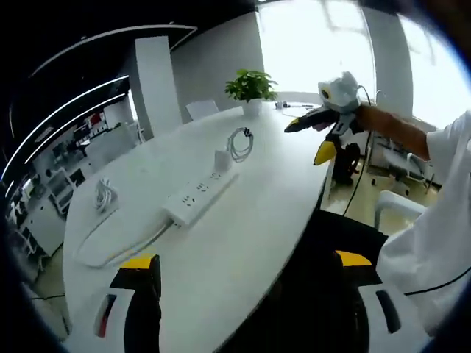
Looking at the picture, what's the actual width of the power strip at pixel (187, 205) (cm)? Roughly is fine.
6 centimeters
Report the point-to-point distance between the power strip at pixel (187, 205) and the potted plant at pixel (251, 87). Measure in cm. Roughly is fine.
88 centimeters
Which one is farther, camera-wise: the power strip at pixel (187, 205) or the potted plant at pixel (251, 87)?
the potted plant
